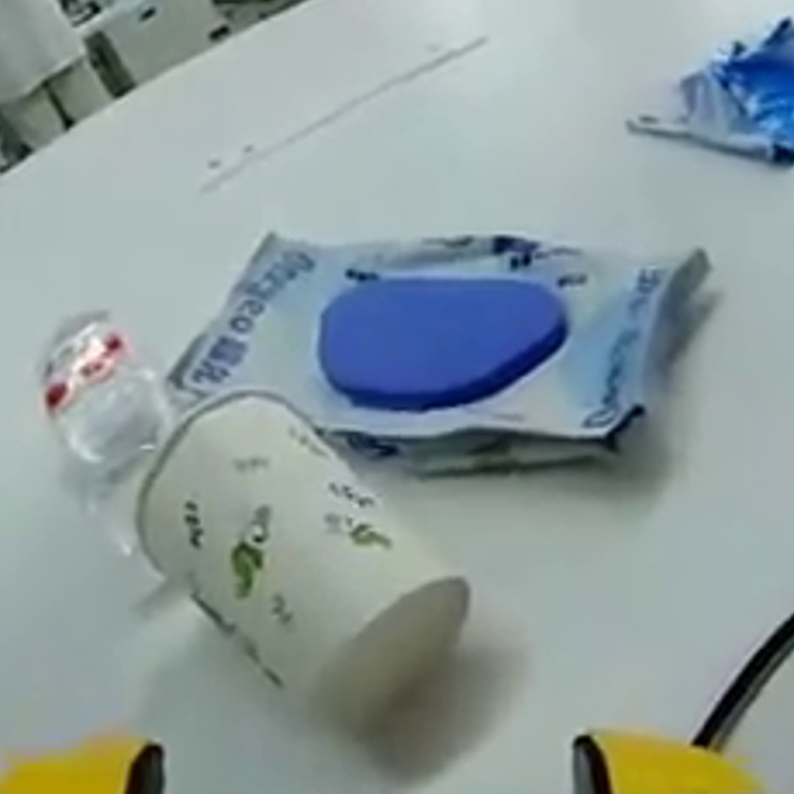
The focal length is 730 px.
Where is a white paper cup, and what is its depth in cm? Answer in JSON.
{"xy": [257, 519], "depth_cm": 18.3}
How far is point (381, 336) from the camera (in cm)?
30.1
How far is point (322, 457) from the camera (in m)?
0.198
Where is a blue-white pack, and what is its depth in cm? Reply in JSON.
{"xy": [633, 308], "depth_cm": 25.5}
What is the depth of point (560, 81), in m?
0.464
